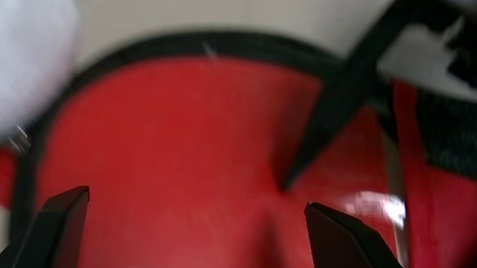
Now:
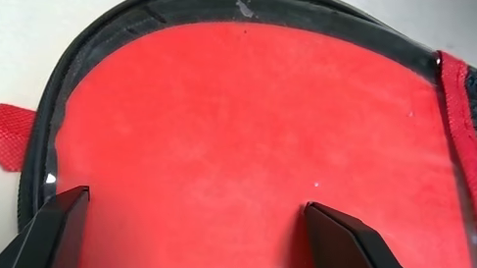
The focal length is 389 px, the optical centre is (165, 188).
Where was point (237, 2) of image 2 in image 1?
[196, 39]
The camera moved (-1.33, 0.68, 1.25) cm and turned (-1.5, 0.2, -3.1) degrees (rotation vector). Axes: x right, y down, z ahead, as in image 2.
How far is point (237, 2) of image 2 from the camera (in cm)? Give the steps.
Match in image 1: (196, 39)
Lens distortion: small
Corrected for the turn = (196, 39) rotated by (1.5, -0.2, 3.1) degrees = (203, 29)
Disparity in x = 203 - 237 = -34 px
Pixels from centre = 203 - 165 = 38 px
Depth = (focal length * move right - pixels from centre * move ahead) / disparity = (389 * (-1.33) - 38 * 1.25) / (-34) = (-517.37 - 47.5) / (-34) = -564.87 / (-34) = 16.6 cm
